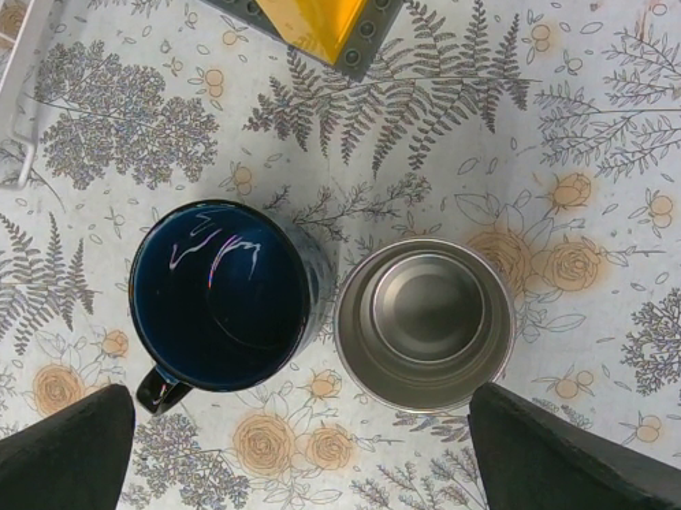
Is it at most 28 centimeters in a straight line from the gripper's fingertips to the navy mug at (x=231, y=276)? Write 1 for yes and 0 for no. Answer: 1
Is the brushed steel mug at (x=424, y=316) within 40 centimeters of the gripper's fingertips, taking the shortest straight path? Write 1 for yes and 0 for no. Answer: 1
